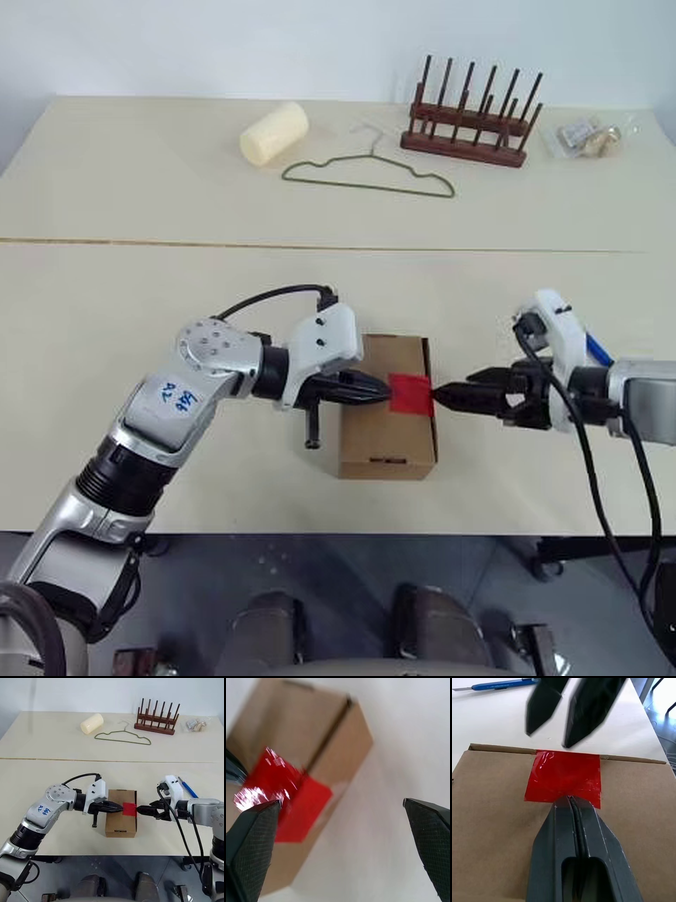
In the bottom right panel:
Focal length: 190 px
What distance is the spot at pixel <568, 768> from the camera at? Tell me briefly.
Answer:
4.7 in.
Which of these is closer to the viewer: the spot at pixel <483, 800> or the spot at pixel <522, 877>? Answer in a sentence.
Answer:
The spot at pixel <522, 877> is nearer the lens.
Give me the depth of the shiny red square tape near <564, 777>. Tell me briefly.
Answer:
4.6 in.
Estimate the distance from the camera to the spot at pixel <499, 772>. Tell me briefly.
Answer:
4.6 in from the camera.
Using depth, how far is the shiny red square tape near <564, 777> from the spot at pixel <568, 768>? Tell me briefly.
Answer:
Looks like 0.3 in.
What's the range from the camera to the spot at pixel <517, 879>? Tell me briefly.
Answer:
Approximately 3.1 in.
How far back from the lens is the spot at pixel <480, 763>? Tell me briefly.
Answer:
Approximately 4.8 in.
